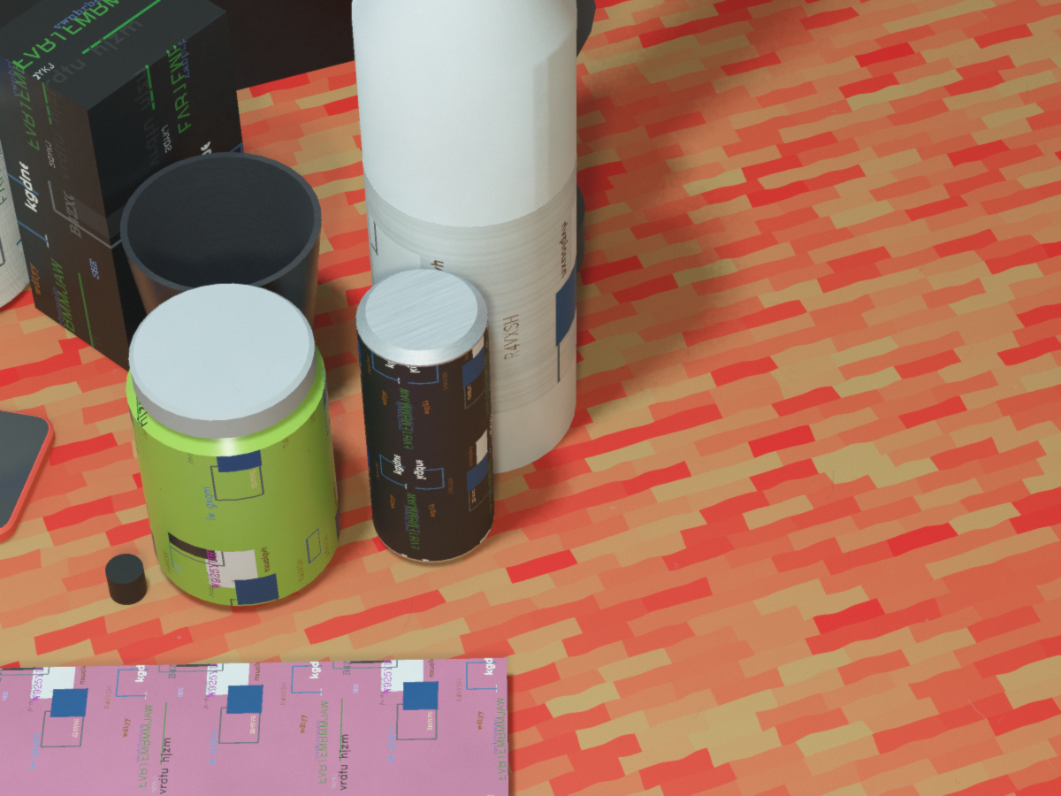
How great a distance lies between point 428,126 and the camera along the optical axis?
1088 mm

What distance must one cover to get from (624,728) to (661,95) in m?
0.384

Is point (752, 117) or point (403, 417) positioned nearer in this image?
point (403, 417)

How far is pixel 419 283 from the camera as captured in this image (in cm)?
113.4

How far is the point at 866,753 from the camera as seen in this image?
1.142 m

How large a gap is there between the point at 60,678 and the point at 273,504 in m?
0.115

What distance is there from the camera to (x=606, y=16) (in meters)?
1.445

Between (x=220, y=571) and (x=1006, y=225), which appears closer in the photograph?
(x=220, y=571)

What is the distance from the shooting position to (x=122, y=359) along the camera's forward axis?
1280 millimetres

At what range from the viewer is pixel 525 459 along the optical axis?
1242 millimetres

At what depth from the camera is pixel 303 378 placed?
111.7 centimetres

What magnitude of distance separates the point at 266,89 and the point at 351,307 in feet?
0.520

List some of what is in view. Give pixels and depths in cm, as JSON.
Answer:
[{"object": "can", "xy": [427, 413], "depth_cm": 113.2}, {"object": "jar", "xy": [234, 444], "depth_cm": 111.5}]

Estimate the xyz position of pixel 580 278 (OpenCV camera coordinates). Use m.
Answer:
(0.023, -0.056, 1.321)

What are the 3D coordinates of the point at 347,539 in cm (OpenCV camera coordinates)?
(-8.0, 6.2, 121.9)

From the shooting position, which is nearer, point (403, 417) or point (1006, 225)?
point (403, 417)

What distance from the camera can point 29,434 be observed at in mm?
1250

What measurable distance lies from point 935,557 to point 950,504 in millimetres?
31
